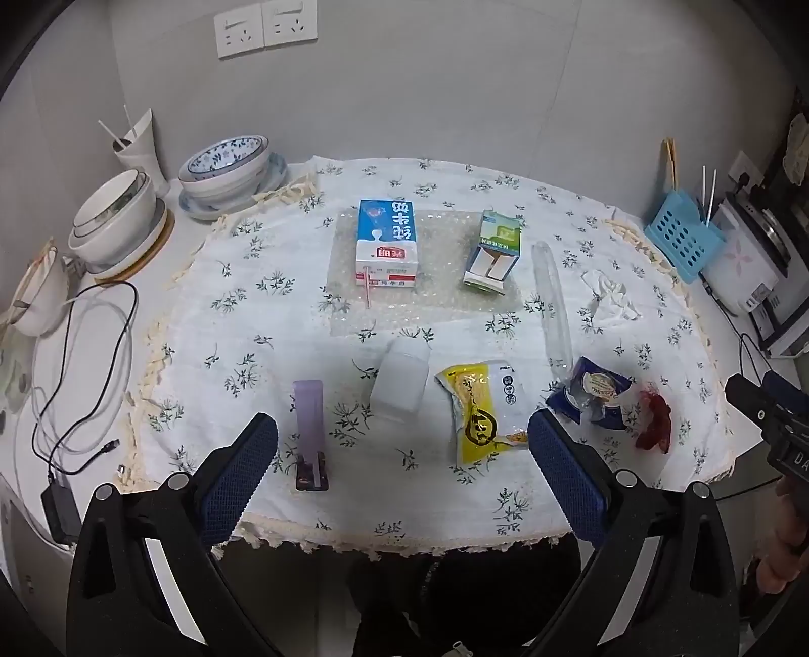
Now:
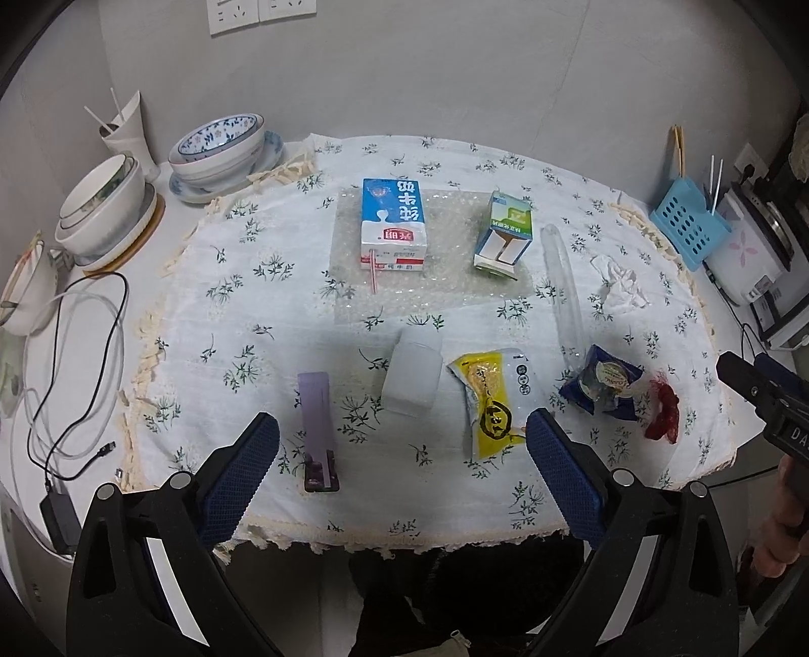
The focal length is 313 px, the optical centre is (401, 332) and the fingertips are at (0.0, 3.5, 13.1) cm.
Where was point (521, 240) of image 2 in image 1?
[508, 256]
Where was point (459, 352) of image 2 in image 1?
[447, 363]
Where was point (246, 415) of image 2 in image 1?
[245, 418]
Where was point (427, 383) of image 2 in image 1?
[415, 392]
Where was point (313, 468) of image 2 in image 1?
[304, 468]
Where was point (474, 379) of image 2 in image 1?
[460, 388]
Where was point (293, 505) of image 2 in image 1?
[284, 503]
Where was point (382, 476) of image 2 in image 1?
[370, 478]
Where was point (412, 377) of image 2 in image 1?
[400, 386]
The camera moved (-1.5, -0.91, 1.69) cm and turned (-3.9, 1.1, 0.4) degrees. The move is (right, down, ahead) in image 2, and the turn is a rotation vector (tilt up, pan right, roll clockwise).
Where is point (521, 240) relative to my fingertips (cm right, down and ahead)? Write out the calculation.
In image 1: (508, 256)
Lens distortion: too large to triangulate
Depth ≈ 30.2 cm
Right of the camera ≈ 12.6 cm
Down from the camera ≈ -9.7 cm
Offset = (right, down, depth) - fingertips = (12.6, -9.7, 30.2) - (0.0, 3.5, 13.1) = (12.6, -13.2, 17.1) cm
If I closed now, would that point be between the fingertips? no
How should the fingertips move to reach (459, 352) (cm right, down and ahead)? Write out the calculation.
In image 1: (447, 363)
Lens distortion: small
Corrected for the turn = (447, 363) rotated by (3.9, -1.1, -0.4) degrees = (441, 341)
Shift in x = 441 - 459 = -18 px
Pixels from centre = 441 - 401 = 40 px
Depth = (focal length * move right - pixels from centre * move ahead) / shift = (313 * (-1.5) - 40 * 1.69) / (-18) = (-469.5 - 67.6) / (-18) = -537.1 / (-18) = 29.8 cm
Right of the camera = (x - centre x) * depth / focal length = (459 - 401) * 29.8 / 313 = 5.5 cm
Down from the camera = (y - centre y) * depth / focal length = (352 - 332) * 29.8 / 313 = 1.9 cm
Offset = (right, down, depth) - fingertips = (5.5, 1.9, 29.8) - (0.0, 3.5, 13.1) = (5.5, -1.6, 16.7) cm
If I closed now, would that point be between the fingertips? no
